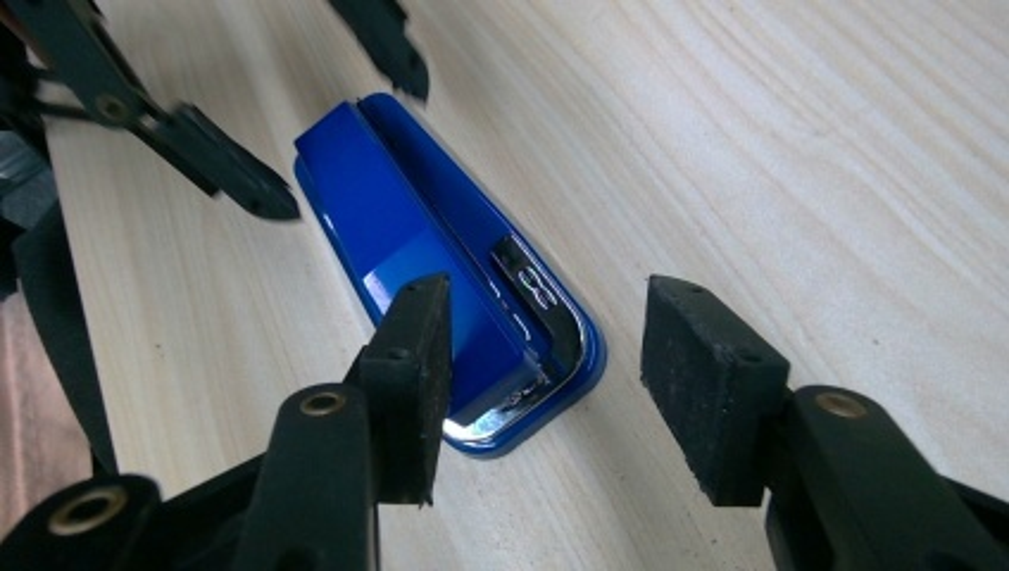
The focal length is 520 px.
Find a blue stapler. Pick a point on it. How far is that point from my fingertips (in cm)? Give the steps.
Where the fingertips would meet: at (544, 315), depth ≈ 11.2 cm
Blue stapler: at (410, 222), depth ≈ 13.2 cm
Forward = object depth - fingertip depth = 13.2 - 11.2 = 2.0 cm
Right of the fingertips ≈ -3.3 cm
Down from the fingertips ≈ -2.3 cm
Total distance = sqrt(forward^2 + right^2 + down^2) = sqrt(2.0^2 + (-3.3)^2 + (-2.3)^2) = 4.5 cm
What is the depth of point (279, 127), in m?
0.215
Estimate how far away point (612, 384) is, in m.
0.155
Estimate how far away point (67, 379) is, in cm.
21.7
